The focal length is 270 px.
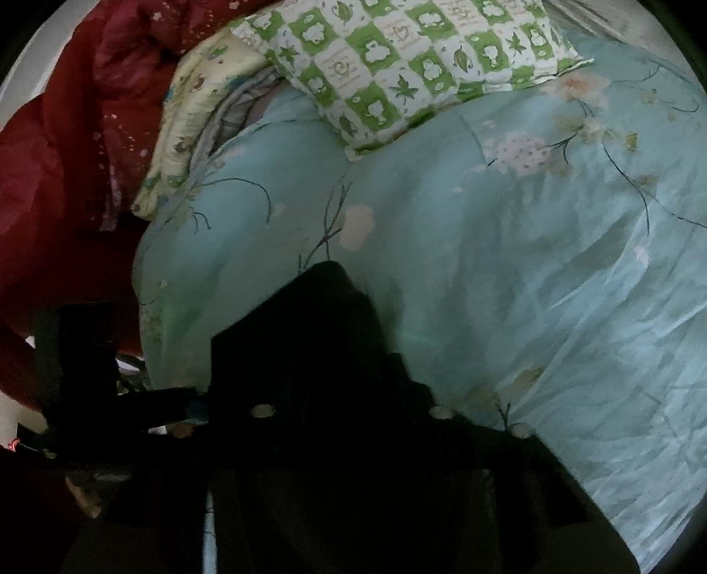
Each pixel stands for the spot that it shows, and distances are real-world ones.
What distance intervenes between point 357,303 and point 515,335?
8.7cm

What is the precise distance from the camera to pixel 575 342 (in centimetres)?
9.5

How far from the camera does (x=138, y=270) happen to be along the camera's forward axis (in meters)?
0.281

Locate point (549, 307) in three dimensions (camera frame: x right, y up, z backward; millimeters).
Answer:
(98, -7, -109)

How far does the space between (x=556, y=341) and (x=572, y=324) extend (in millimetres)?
13

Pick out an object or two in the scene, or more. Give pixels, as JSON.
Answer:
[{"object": "red quilt", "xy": [66, 155]}]

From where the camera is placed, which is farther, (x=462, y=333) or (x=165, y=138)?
(x=165, y=138)

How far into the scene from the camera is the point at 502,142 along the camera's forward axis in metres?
0.164

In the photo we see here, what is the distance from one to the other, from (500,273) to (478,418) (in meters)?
0.077

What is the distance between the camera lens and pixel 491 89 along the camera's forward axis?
0.630ft

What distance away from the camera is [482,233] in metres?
0.147

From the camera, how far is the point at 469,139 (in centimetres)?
18.0

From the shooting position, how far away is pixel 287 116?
10.08 inches

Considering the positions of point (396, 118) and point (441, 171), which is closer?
point (441, 171)

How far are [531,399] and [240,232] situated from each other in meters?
0.267

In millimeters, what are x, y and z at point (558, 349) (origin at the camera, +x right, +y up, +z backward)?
(98, -27, -100)

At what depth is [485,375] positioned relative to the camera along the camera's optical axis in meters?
0.120
